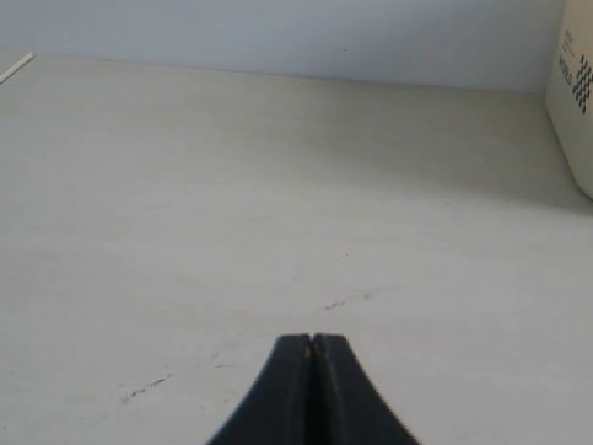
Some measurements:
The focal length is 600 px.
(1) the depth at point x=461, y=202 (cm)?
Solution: 48 centimeters
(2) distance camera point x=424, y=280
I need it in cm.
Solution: 40 centimeters
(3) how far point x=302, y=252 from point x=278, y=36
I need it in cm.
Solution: 32 centimeters
